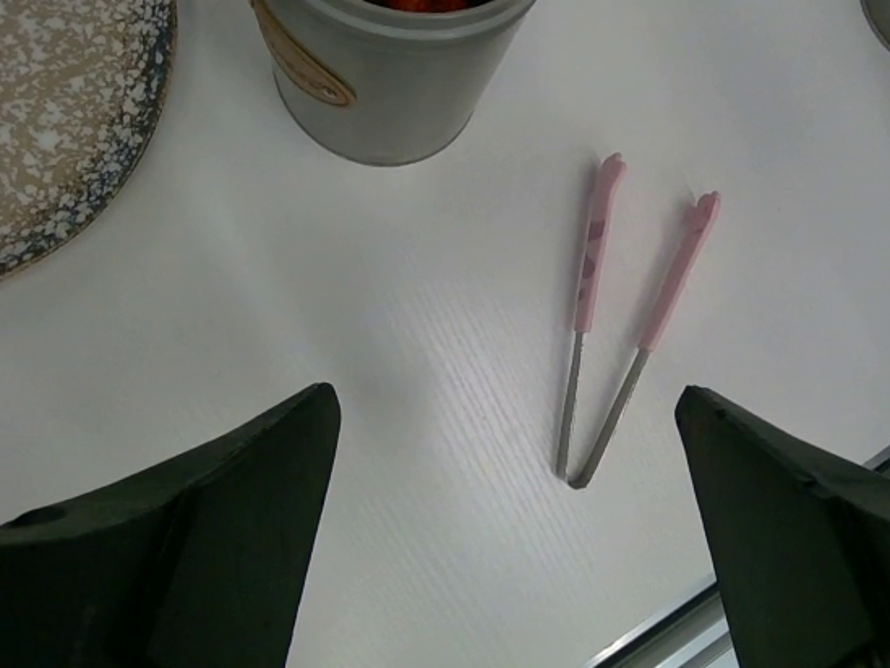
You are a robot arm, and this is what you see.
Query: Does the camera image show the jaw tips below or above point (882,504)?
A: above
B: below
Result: A
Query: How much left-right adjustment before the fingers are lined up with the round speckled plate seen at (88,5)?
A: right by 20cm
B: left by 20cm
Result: B
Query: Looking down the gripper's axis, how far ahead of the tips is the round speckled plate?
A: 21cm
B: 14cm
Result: A
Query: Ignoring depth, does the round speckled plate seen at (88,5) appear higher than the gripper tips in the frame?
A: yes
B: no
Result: A
